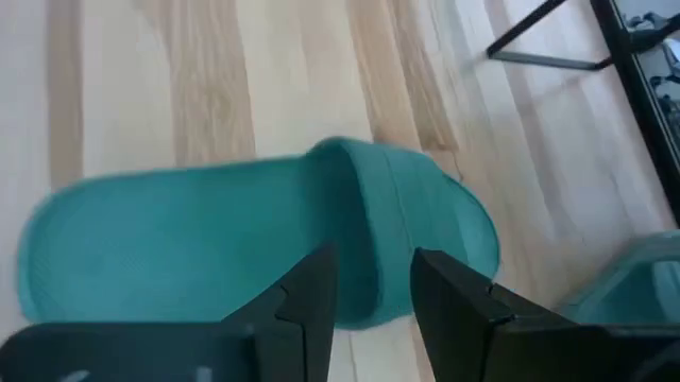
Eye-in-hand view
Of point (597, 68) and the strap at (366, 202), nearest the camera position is the strap at (366, 202).
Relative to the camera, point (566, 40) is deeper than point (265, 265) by 24.6 cm.
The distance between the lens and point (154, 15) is 21.4 cm.
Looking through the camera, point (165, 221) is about 16.4 cm away.
